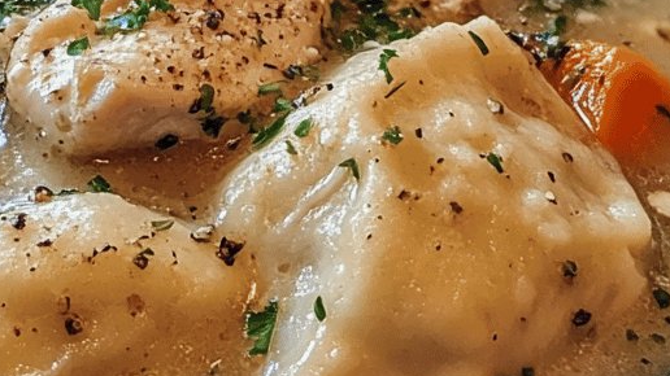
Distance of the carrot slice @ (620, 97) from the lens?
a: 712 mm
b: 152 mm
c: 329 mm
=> c
